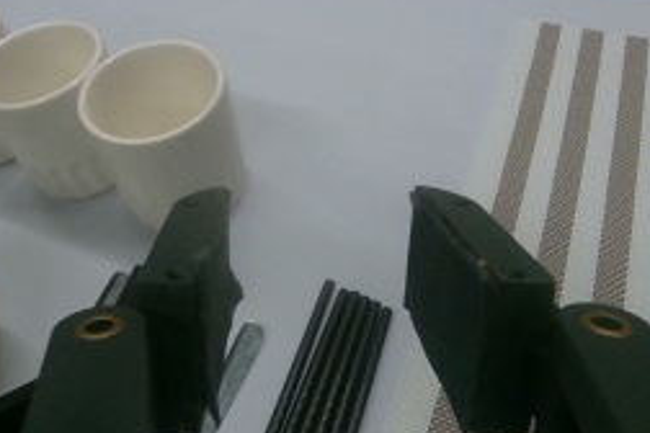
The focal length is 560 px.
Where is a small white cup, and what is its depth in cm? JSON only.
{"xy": [156, 106], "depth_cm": 26.6}
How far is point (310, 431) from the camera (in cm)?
20.2
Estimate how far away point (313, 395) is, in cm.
21.0
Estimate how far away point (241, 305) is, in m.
0.24
